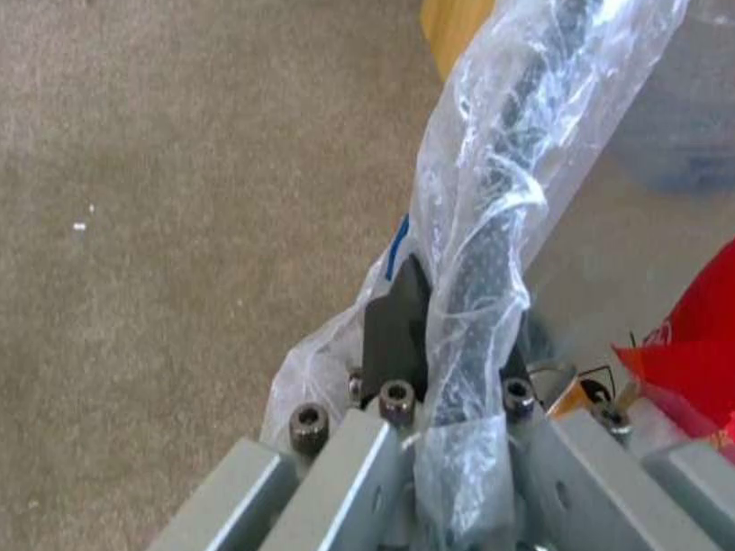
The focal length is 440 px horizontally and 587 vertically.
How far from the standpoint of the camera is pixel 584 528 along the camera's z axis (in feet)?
0.252

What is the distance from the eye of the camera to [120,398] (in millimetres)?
422

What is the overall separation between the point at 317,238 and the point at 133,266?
20.2cm

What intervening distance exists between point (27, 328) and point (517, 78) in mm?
502

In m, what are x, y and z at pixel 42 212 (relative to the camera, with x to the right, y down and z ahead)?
(-0.360, -0.053, 0.499)

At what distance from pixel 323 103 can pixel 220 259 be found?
0.247 m

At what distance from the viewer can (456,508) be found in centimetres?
9.0

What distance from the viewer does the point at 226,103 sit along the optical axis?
24.26 inches

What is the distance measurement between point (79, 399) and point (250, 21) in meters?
0.491

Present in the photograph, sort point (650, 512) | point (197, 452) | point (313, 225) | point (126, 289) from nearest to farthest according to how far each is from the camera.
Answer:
point (650, 512), point (197, 452), point (126, 289), point (313, 225)

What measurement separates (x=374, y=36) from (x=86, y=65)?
0.420 metres

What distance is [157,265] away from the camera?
0.490 m

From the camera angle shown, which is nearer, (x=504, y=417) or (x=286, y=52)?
(x=504, y=417)

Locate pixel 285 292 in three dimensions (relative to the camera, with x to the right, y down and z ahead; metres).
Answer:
(-0.092, 0.014, 0.499)

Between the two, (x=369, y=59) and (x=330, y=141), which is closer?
(x=330, y=141)

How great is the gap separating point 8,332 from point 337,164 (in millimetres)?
381

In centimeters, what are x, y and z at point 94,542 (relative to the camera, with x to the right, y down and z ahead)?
(-22.8, 16.8, 36.7)

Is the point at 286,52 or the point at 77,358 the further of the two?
the point at 286,52

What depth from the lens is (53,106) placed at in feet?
1.862

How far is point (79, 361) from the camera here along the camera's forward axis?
43.1cm

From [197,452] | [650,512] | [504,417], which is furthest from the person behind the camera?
[197,452]

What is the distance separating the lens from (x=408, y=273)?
133 mm

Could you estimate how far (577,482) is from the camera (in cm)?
7.8
